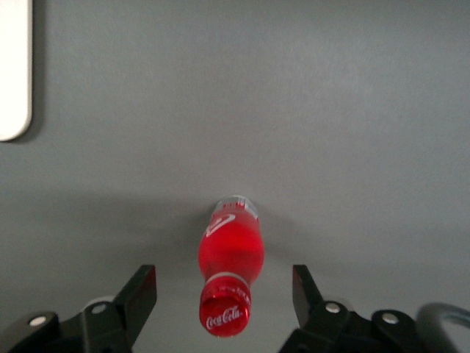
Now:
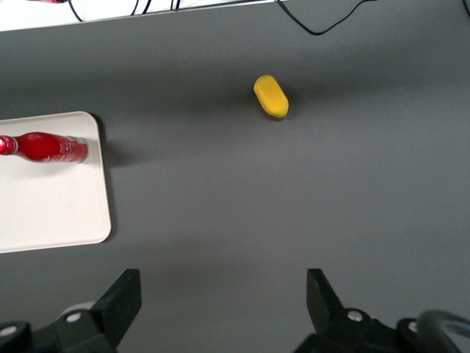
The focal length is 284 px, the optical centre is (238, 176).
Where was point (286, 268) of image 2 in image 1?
[328, 255]
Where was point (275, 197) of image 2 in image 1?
[340, 128]
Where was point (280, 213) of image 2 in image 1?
[342, 159]
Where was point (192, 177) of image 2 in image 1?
[201, 57]
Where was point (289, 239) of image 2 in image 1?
[346, 207]
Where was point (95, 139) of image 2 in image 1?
out of view
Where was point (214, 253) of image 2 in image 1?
[211, 203]
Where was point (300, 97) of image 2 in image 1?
out of view
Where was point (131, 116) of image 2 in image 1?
out of view
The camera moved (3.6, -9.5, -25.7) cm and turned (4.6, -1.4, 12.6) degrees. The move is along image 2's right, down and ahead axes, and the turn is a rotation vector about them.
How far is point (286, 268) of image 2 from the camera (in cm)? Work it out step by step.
Match in image 1: (328, 255)
Lens distortion: small
Without the rotation = (328, 255) rotated by (-4.6, 1.4, -12.6) degrees = (356, 258)
Shift in x = 356 - 286 = 70 px
Pixels from centre = 356 - 238 = 118 px
Depth = (focal length · move right - pixels from centre · move ahead) / shift = (284 · 3.6 - 118 · (-25.7)) / 70 = (1022.4 - (-3032.6)) / 70 = 4055 / 70 = 57.9 cm
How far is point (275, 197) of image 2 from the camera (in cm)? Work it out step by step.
Match in image 1: (340, 128)
Lens distortion: small
Without the rotation = (340, 128) rotated by (-4.6, 1.4, -12.6) degrees = (336, 129)
Shift in y = 129 - 197 = -68 px
Pixels from centre = 129 - 176 = -47 px
Depth = (focal length · move down - pixels from centre · move ahead) / shift = (284 · (-9.5) - (-47) · (-25.7)) / (-68) = (-2698 - 1207.9) / (-68) = -3905.9 / (-68) = 57.4 cm
